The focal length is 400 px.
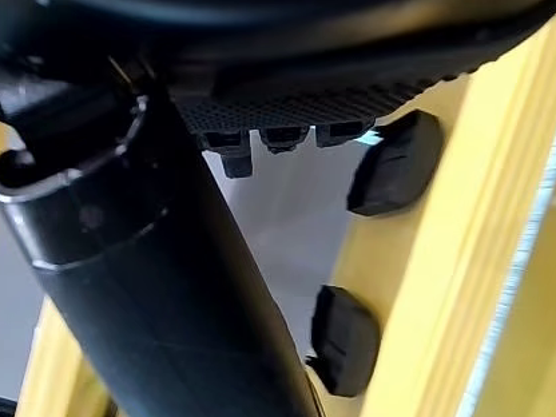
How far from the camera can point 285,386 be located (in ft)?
0.247

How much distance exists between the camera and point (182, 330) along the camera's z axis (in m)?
0.066

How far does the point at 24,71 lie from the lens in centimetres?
5.4

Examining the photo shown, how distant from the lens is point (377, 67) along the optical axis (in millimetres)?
67

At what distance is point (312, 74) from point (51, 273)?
0.168 ft

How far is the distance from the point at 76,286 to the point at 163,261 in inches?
0.57

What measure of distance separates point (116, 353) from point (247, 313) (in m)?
0.024

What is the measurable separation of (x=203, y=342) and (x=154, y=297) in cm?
1.2

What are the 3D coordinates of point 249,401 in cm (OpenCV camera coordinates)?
(-0.5, 3.6, 7.2)

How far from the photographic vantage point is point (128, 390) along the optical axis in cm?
6.8

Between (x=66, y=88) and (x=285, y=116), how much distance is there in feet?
0.131

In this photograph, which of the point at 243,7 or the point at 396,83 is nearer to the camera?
the point at 243,7

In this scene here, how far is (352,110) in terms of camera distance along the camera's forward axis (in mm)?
81

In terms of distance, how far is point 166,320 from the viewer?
0.064 m

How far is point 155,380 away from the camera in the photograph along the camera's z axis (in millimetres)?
68

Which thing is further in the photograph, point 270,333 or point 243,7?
point 270,333

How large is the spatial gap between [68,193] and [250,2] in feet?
0.114

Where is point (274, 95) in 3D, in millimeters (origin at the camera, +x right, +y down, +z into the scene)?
(-1, -19, 71)

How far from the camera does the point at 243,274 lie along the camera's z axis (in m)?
0.071

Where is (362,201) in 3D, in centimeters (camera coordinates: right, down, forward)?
(13.6, -1.1, 67.2)
